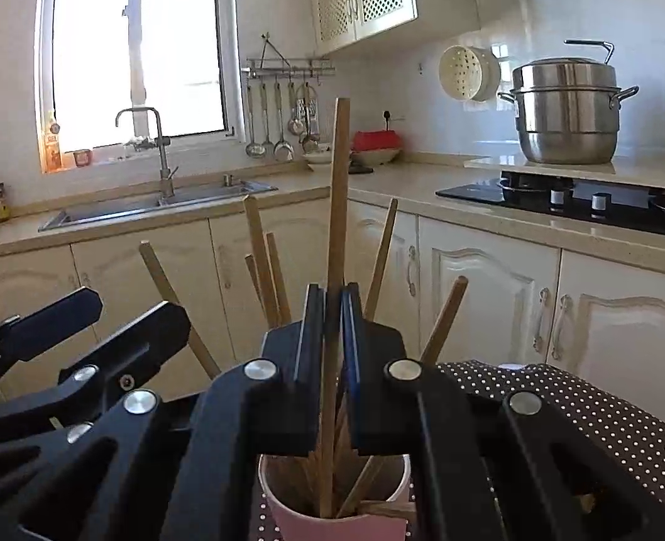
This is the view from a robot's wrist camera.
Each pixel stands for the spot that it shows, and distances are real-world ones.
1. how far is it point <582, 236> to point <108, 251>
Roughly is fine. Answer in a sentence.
The actual distance between point <582, 236> and point <108, 251> is close to 115 centimeters.
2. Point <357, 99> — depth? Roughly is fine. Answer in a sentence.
The z-distance from the camera to point <357, 99> is 182 centimeters.
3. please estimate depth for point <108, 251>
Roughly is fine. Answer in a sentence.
Point <108, 251> has a depth from the camera of 98 centimeters.
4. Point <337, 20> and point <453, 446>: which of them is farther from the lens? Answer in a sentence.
In this photo, of point <337, 20> and point <453, 446>, the more distant one is point <337, 20>.
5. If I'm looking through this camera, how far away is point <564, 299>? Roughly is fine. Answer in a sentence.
Point <564, 299> is at a depth of 63 centimeters.
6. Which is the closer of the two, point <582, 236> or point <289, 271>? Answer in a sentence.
Between point <582, 236> and point <289, 271>, the one that comes first in depth is point <582, 236>.
